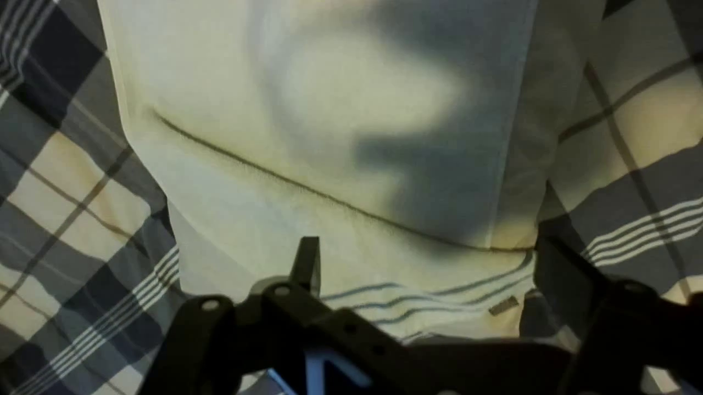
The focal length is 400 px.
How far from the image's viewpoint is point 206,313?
0.338ft

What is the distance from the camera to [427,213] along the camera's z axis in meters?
0.383

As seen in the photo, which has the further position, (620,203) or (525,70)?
(620,203)

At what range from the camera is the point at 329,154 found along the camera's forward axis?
0.373m

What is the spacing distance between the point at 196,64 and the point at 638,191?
0.461 meters

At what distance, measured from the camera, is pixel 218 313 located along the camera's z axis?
0.340ft

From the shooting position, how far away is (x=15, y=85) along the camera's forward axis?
0.480 meters

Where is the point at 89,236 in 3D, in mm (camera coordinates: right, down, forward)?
(-394, 54, 601)

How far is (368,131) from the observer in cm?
34.9

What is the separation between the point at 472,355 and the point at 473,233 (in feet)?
0.990

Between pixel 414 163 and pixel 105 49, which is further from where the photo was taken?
pixel 105 49

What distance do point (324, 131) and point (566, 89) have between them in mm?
207

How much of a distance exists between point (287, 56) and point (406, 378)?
30.6 cm

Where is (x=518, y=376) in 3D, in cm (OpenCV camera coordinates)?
(3.5, 3.7, 8.5)

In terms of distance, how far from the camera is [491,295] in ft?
1.298

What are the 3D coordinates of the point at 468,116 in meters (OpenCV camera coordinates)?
(0.092, -0.068, 0.325)

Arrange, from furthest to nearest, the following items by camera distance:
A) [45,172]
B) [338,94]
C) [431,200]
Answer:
[45,172] → [431,200] → [338,94]

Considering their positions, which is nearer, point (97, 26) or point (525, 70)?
point (525, 70)

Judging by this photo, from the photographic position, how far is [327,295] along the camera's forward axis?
47.3 cm

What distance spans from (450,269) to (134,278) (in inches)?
19.83

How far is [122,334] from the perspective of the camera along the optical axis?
2.279ft

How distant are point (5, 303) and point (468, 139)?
851 millimetres

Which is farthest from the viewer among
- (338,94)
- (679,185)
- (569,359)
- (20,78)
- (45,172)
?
(45,172)
